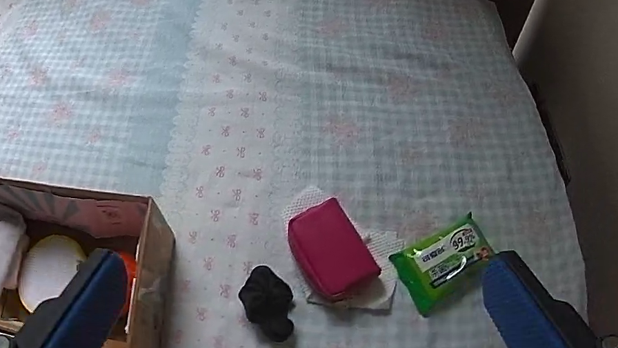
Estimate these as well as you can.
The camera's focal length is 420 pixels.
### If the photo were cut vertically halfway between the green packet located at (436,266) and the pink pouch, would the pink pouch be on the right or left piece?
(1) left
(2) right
(1)

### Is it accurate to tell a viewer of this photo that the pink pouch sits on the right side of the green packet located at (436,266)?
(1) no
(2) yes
(1)

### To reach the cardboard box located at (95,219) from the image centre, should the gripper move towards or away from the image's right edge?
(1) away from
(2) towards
(1)

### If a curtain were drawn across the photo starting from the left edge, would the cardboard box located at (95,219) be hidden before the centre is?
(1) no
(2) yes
(2)

